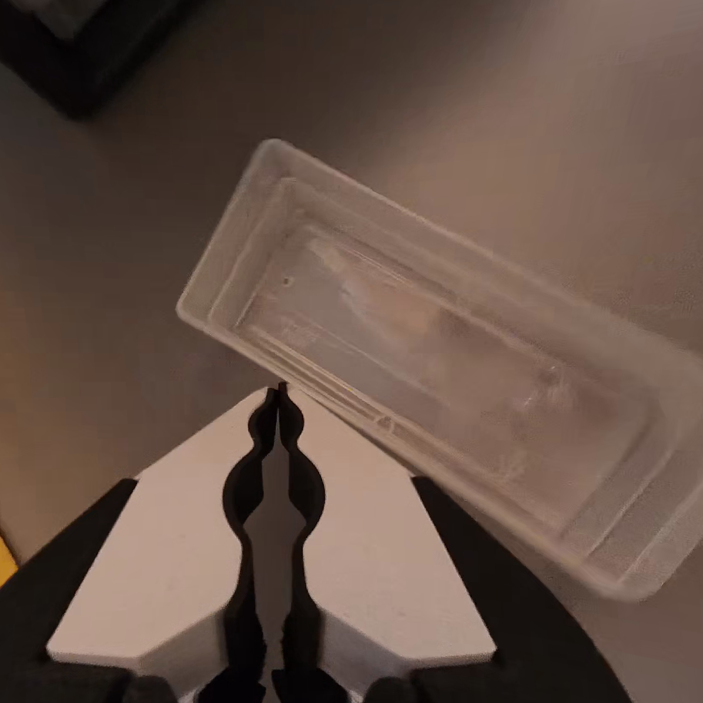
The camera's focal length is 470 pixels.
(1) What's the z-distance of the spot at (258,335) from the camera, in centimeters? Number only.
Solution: 17.6
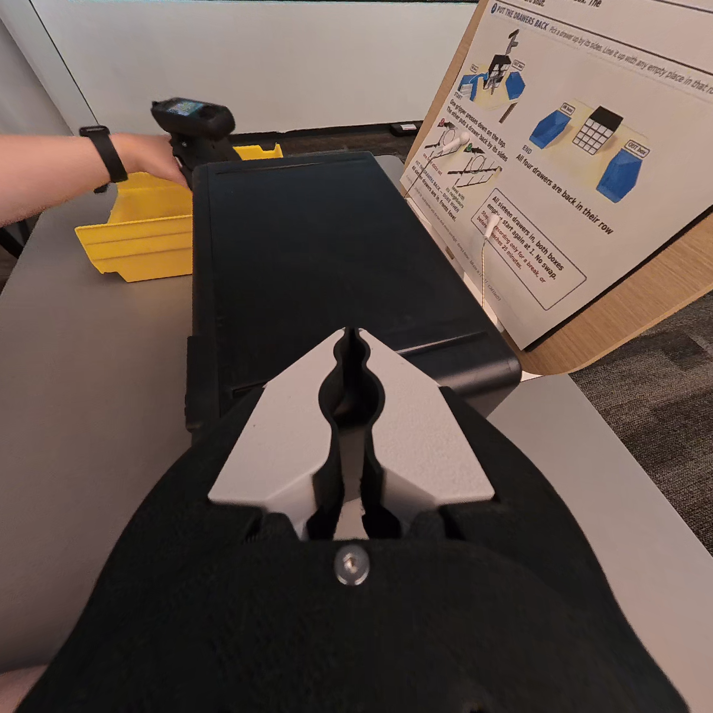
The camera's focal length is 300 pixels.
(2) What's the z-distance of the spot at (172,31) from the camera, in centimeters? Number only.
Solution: 190.6
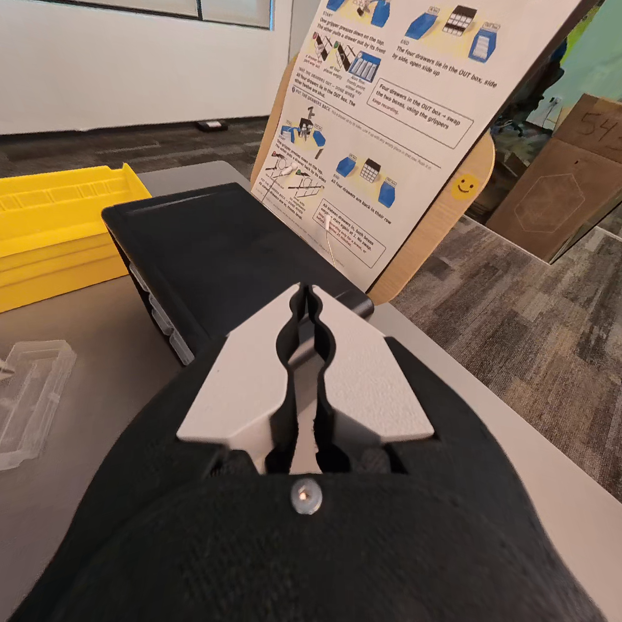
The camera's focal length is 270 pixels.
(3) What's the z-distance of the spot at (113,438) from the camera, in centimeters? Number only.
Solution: 33.8
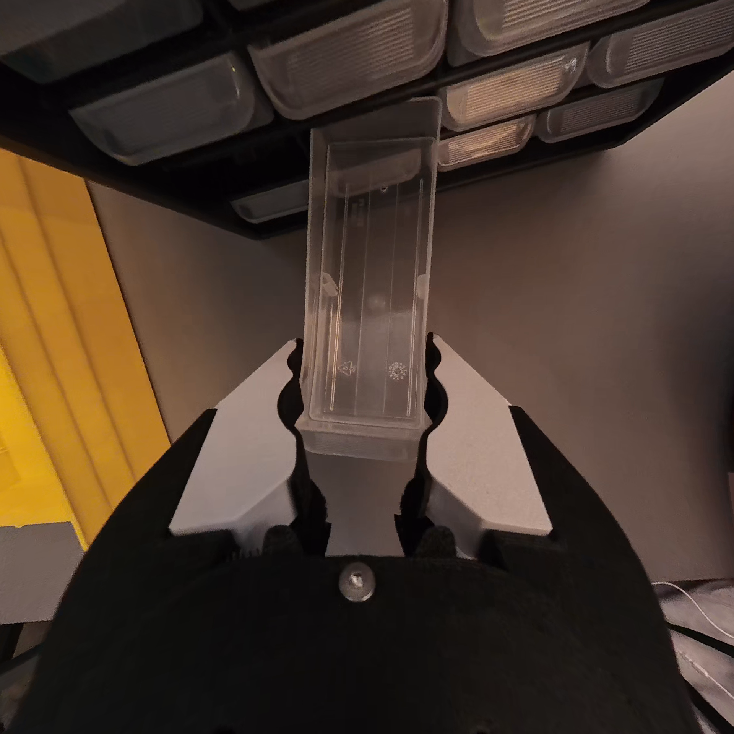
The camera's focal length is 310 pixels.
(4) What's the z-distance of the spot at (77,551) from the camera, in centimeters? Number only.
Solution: 34.4
